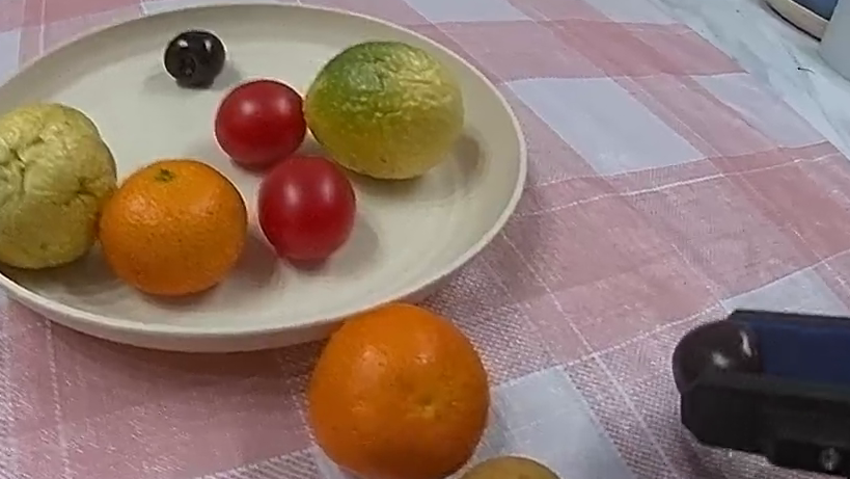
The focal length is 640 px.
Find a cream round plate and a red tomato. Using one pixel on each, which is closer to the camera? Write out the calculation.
Cream round plate: at (428, 227), depth ≈ 23.6 cm
Red tomato: at (306, 198), depth ≈ 20.4 cm
Depths: 20.4 < 23.6
Answer: red tomato
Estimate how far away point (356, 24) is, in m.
0.303
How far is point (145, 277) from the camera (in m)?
0.192
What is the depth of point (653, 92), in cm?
34.6
